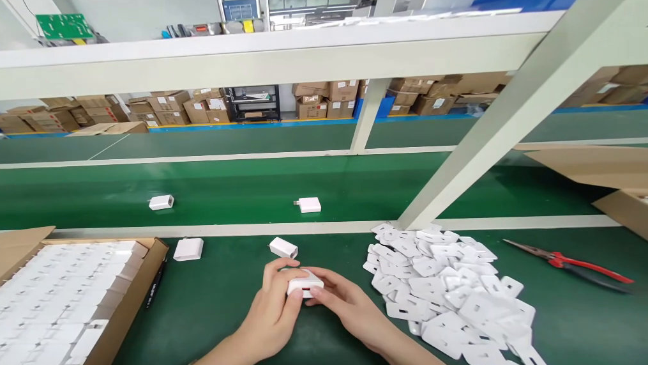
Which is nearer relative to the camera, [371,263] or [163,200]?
[371,263]

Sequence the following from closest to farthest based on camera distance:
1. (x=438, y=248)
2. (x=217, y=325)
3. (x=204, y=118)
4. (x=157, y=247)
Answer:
(x=217, y=325), (x=157, y=247), (x=438, y=248), (x=204, y=118)

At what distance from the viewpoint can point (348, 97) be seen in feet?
9.217

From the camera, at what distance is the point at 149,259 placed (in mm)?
326

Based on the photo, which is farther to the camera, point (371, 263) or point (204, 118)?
point (204, 118)

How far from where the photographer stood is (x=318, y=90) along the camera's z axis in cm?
289.2

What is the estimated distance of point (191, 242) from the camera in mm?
400

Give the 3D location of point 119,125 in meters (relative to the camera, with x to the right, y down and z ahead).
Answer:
(-1.400, -0.526, 1.141)

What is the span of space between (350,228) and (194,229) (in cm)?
39.1

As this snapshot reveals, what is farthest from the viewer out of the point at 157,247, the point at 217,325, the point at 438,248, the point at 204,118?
the point at 204,118

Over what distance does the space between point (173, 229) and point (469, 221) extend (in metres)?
0.742

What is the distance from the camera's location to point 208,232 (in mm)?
446

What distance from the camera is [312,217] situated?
566 mm

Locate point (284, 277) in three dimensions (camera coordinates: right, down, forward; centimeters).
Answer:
(-5.4, 17.4, 27.1)

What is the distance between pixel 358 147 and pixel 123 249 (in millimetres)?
811

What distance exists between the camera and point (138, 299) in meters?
0.292

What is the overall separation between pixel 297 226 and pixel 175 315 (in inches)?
12.73

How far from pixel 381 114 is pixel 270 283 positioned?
346.1 cm

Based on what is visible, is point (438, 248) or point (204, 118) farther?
point (204, 118)

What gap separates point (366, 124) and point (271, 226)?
0.547 metres

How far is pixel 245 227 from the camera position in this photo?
0.471 metres

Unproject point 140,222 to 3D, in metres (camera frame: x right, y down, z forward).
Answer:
(-0.535, 0.156, 0.488)

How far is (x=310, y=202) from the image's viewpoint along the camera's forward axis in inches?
22.18
